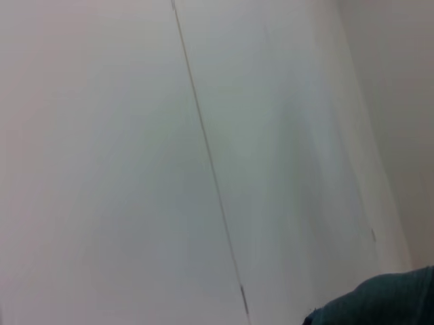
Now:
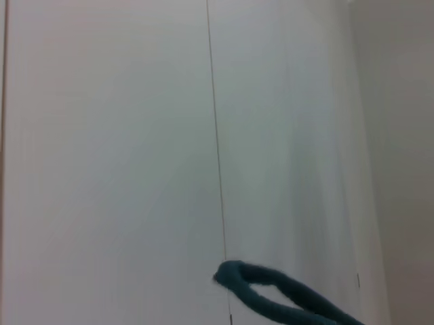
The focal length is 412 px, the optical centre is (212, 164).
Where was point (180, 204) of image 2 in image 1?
[170, 183]
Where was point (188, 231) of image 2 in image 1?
[182, 209]
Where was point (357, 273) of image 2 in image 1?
[370, 227]
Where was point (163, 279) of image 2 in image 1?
[164, 258]
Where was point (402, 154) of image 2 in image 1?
[401, 101]
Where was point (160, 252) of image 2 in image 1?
[156, 233]
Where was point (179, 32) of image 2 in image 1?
[143, 12]
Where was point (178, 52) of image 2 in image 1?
[144, 32]
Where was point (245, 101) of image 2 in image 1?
[225, 73]
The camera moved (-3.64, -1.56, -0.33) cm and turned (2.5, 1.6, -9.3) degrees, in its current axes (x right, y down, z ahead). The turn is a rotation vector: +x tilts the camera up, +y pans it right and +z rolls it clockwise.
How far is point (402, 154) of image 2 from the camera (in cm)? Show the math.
In image 1: (401, 101)
Lens distortion: small
Corrected for the turn = (401, 101) rotated by (-2.5, -1.6, 9.3) degrees = (393, 150)
Parallax in x = 393 - 402 = -9 px, too small to triangulate
Depth ≈ 159.3 cm
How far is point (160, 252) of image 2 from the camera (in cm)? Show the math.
In image 1: (156, 233)
Lens distortion: small
Corrected for the turn = (156, 233) rotated by (-2.5, -1.6, 9.3) degrees = (132, 241)
Parallax in x = 132 - 160 = -28 px
Pixels from centre = 132 - 212 = -80 px
Depth = (focal length * move right - pixels from centre * move ahead) / parallax = (412 * (-3.64) - (-80) * (-0.33)) / (-28) = (-1499.68 - 26.4) / (-28) = -1526.08 / (-28) = 54.5 cm
